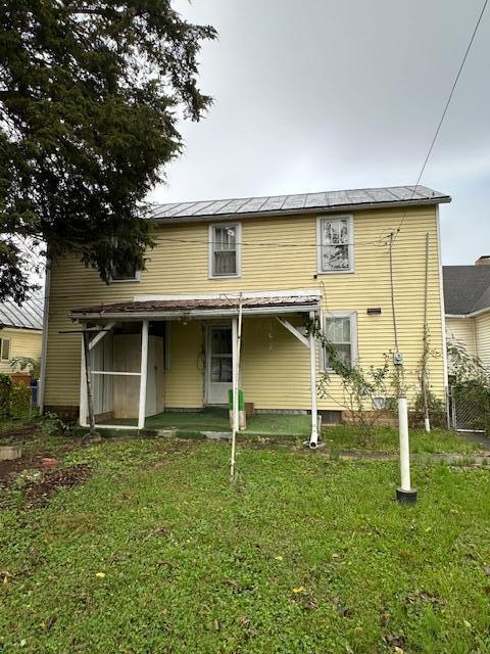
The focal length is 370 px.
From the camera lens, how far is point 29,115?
6082mm

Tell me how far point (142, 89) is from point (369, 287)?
21.9 ft

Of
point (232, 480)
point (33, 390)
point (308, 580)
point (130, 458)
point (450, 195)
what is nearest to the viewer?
point (308, 580)

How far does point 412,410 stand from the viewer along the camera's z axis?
8938 millimetres

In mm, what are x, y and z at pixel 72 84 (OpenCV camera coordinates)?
(-2926, -4125, 6367)

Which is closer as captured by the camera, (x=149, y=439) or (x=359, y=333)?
(x=149, y=439)

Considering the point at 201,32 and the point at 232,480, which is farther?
the point at 201,32

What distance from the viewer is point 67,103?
610cm

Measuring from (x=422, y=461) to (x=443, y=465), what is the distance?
1.07 ft

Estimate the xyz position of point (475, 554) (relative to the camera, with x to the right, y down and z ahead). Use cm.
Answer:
(199, 197, 324)

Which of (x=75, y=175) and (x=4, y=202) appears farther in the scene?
(x=75, y=175)

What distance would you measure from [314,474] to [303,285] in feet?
17.8

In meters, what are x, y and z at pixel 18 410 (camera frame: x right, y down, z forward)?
(-7.33, 2.70, 12.12)

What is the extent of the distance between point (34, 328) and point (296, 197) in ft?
51.4

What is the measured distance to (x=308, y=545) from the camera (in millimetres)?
3363

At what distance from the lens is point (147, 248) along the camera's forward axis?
10.6 metres

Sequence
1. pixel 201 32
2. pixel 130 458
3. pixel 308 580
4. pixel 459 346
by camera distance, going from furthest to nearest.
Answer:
pixel 459 346 > pixel 201 32 > pixel 130 458 > pixel 308 580

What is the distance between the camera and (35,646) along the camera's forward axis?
2.23 m

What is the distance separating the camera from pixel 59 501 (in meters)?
4.44

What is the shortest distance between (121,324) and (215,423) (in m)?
3.58

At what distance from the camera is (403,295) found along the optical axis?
925 centimetres

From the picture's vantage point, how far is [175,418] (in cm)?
907

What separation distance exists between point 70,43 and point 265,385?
26.3 ft
